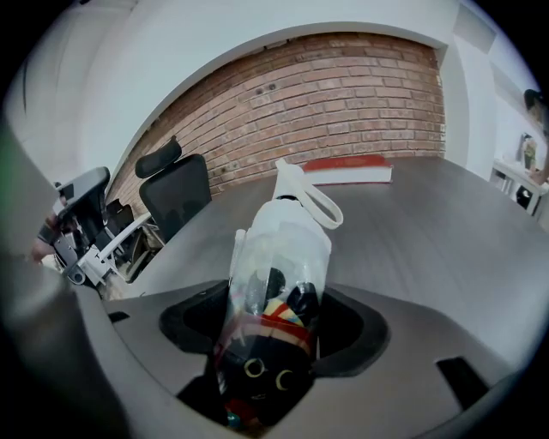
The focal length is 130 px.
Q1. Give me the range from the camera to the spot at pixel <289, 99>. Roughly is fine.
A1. From where the picture was taken, the spot at pixel <289, 99> is about 54 cm away.

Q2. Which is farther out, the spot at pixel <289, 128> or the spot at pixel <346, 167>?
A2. Of the two, the spot at pixel <289, 128> and the spot at pixel <346, 167>, the farther is the spot at pixel <289, 128>.

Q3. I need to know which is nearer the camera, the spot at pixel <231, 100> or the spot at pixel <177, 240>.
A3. Of the spot at pixel <177, 240> and the spot at pixel <231, 100>, the one nearer the lens is the spot at pixel <177, 240>.

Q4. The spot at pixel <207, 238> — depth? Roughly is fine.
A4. In camera coordinates, the spot at pixel <207, 238> has a depth of 32 cm.

